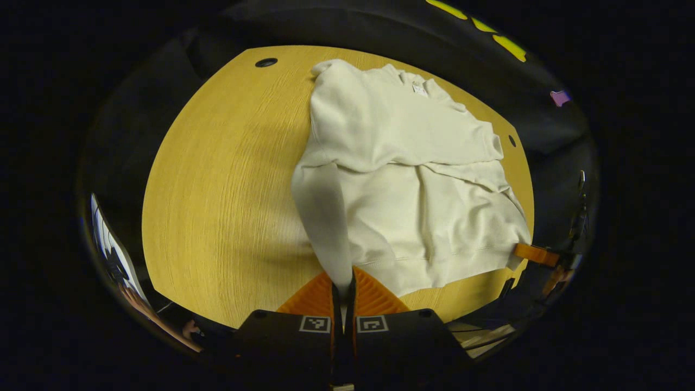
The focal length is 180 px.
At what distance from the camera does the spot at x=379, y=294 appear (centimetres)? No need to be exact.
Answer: roughly 9 centimetres
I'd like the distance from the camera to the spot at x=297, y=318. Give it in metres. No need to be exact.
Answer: roughly 0.06 metres
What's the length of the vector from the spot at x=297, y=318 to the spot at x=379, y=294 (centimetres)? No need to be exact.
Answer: roughly 6 centimetres
